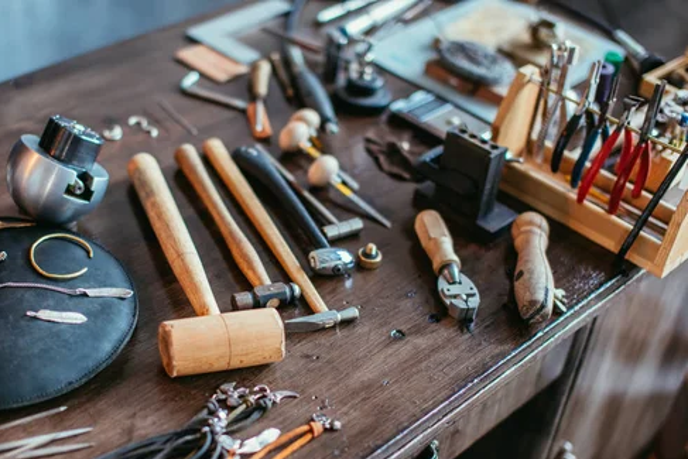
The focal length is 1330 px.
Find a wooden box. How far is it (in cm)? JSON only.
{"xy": [588, 212], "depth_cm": 137.4}
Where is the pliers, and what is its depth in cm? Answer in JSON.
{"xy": [639, 154], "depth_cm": 133.2}
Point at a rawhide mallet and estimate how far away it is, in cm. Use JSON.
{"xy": [211, 325], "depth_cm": 119.5}
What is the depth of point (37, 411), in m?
1.163
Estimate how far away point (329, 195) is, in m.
1.427
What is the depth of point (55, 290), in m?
1.240
